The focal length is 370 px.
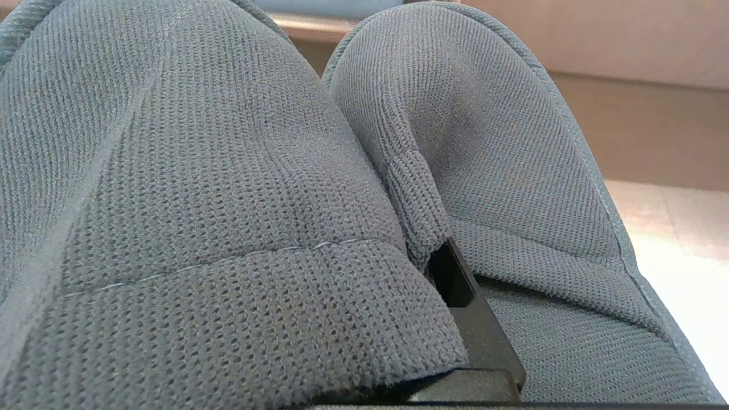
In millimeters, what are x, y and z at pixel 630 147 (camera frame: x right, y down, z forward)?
(692, -148, 951)

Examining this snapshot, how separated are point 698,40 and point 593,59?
248 millimetres

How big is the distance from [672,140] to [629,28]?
0.322 metres

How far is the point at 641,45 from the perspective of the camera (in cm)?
101.1

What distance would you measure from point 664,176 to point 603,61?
1.266 feet

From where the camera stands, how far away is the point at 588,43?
3.355 ft

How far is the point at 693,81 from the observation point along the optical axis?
1.083 meters

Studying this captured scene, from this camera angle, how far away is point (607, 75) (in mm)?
1086

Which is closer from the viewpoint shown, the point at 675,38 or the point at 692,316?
the point at 692,316

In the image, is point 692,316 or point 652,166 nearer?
point 692,316

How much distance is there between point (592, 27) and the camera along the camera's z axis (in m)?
0.982

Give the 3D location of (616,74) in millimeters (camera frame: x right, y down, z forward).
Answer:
(749, -389, 1089)

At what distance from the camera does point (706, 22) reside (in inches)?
36.92

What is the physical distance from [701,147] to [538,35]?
0.521 meters

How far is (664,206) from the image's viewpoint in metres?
0.868

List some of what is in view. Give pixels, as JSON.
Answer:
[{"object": "slippers", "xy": [239, 188]}]

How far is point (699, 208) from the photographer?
0.867 meters
